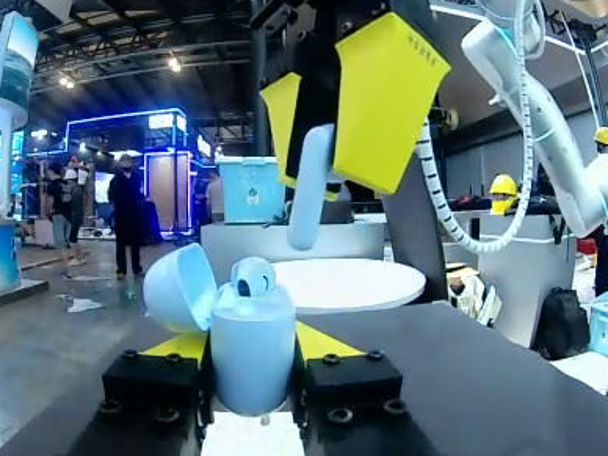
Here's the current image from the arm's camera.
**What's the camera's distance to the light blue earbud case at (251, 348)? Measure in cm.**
8.7 centimetres

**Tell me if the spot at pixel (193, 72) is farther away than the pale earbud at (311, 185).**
yes

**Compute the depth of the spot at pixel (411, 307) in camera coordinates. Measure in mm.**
703 millimetres

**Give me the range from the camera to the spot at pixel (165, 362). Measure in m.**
0.078 metres

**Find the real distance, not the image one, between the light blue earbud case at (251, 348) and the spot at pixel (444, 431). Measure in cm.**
31.5 centimetres

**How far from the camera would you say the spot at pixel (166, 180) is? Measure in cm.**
503.3 centimetres

